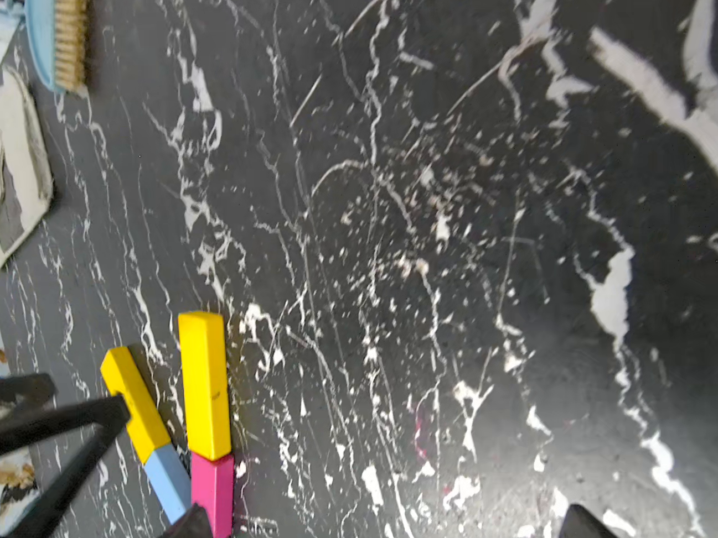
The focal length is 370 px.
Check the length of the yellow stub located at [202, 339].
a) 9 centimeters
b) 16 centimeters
a

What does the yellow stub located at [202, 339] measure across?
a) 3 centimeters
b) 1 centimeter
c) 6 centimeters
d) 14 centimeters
a

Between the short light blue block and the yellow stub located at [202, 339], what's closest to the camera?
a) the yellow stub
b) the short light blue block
a

